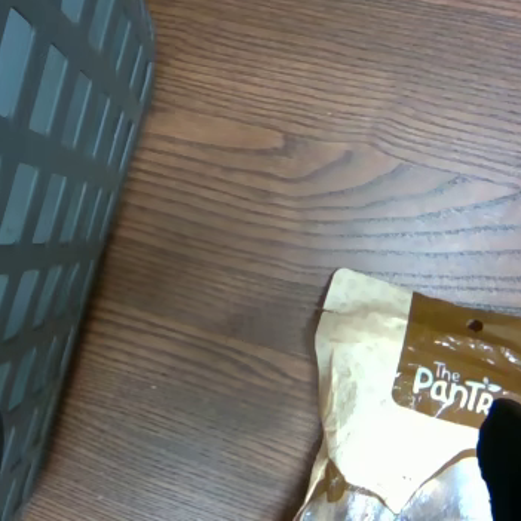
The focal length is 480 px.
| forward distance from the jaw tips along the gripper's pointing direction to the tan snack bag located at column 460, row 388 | 11.0cm. |
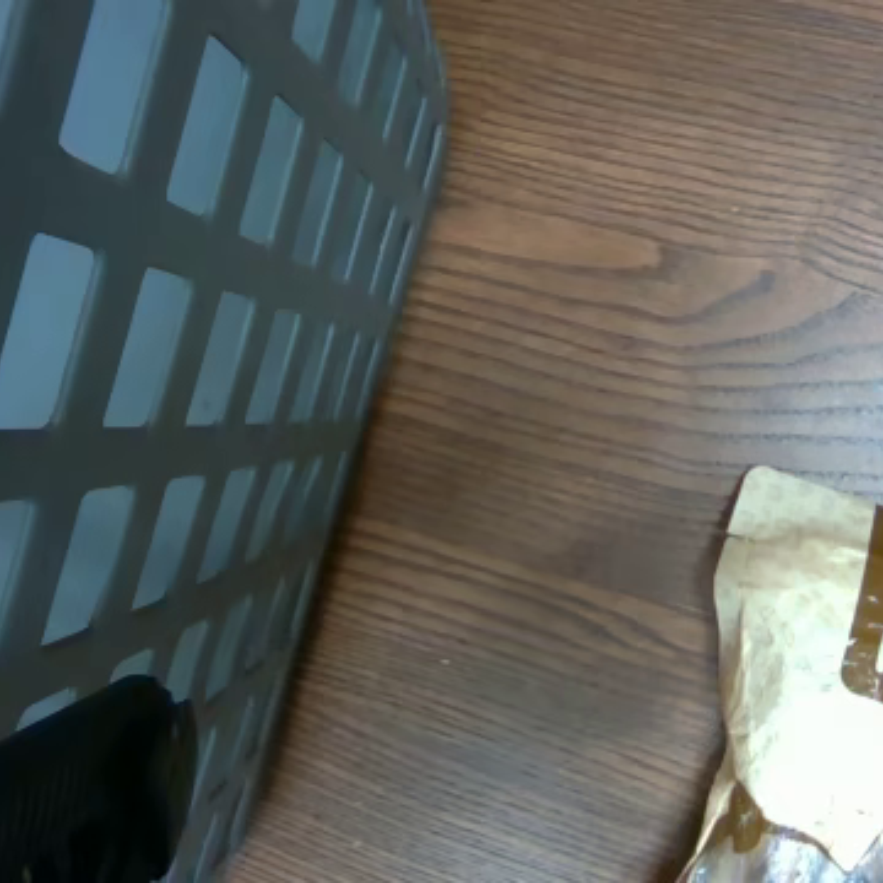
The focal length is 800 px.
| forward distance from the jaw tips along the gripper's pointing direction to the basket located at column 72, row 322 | 3.9cm. |
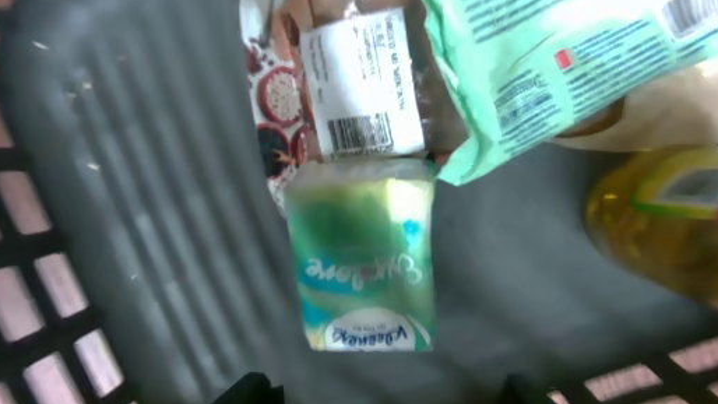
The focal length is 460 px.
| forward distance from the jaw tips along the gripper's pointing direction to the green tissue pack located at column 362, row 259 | 6.8cm. |
